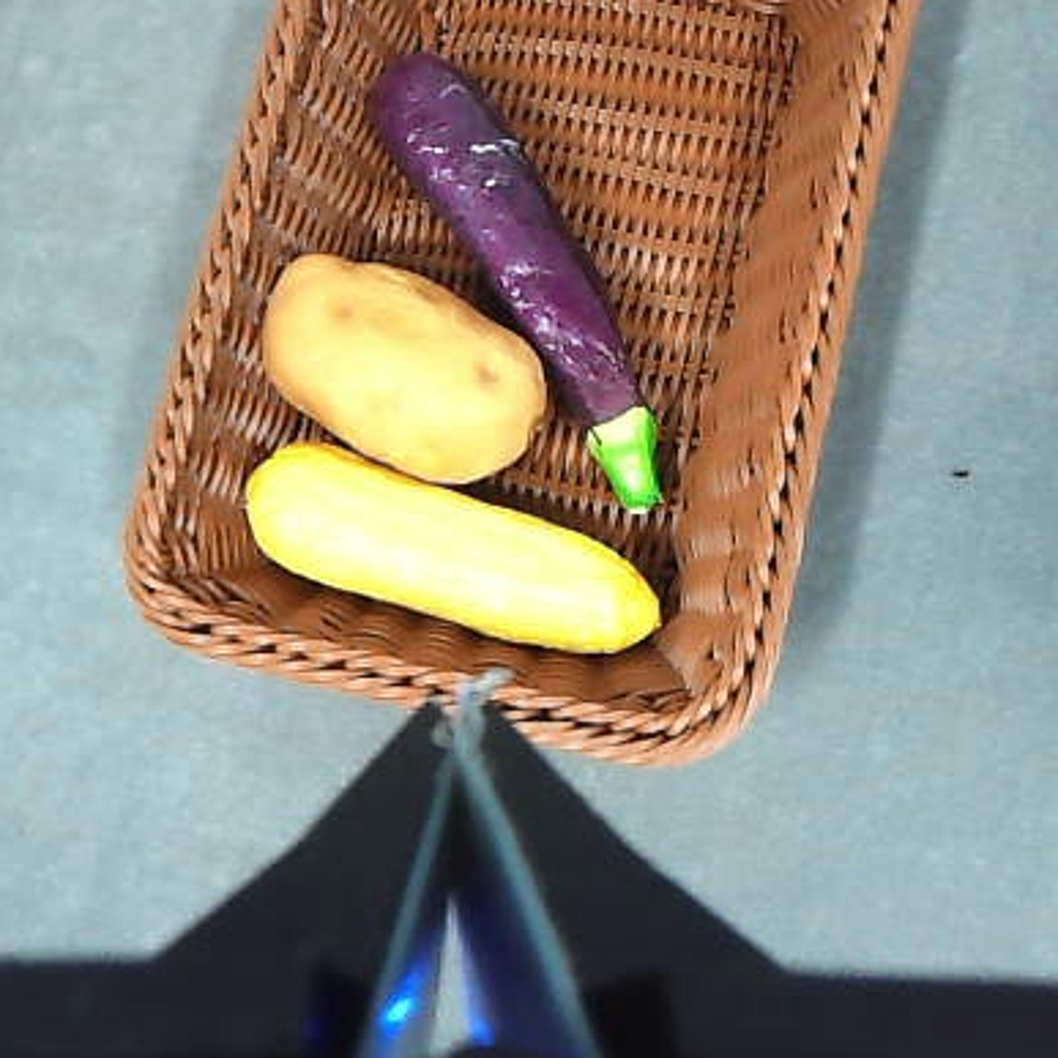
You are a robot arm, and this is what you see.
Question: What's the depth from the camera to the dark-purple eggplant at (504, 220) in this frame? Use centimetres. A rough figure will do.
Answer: Approximately 38 cm.

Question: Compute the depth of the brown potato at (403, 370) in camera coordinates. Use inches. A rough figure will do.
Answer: About 14 in from the camera.

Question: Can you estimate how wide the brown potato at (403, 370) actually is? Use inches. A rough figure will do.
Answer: 2 in or so.

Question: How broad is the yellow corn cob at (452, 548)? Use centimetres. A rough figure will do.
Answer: It's about 4 cm across.

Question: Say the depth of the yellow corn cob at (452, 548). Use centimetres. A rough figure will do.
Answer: The camera is 37 cm from the yellow corn cob at (452, 548).

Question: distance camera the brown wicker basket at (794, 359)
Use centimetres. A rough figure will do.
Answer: That's 35 cm.

